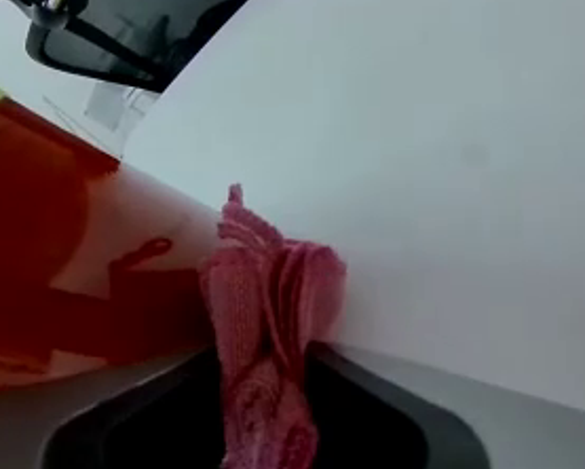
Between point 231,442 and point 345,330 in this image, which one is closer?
point 231,442

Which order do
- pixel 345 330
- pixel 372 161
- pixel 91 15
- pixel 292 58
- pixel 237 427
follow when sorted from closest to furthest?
pixel 237 427 → pixel 345 330 → pixel 372 161 → pixel 292 58 → pixel 91 15

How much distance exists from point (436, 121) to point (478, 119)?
0.021m

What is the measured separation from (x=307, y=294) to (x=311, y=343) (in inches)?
0.62

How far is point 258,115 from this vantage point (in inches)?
9.52

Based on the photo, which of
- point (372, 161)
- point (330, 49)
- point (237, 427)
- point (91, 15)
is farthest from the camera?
point (91, 15)

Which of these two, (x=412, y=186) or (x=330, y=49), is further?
(x=330, y=49)

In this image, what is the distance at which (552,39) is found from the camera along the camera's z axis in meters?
0.114

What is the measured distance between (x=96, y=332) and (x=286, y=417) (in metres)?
0.071

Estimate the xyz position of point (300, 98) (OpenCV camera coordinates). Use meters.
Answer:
(0.007, -0.097, 0.216)

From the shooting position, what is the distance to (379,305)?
135mm

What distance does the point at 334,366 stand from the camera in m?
0.088

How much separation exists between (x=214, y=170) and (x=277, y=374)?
0.194 m

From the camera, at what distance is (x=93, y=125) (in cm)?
220.0

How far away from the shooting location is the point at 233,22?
36.6 cm

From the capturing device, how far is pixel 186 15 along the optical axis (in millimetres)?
520

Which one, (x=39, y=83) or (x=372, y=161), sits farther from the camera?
(x=39, y=83)

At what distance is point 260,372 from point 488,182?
0.113 metres

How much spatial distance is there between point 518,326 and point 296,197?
0.127 m

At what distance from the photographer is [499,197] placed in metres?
0.117

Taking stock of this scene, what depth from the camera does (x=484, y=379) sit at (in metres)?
0.101

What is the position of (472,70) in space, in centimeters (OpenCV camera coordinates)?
(9.3, -8.0, 13.8)

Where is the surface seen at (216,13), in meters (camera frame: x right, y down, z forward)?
(-0.149, -0.437, 0.531)
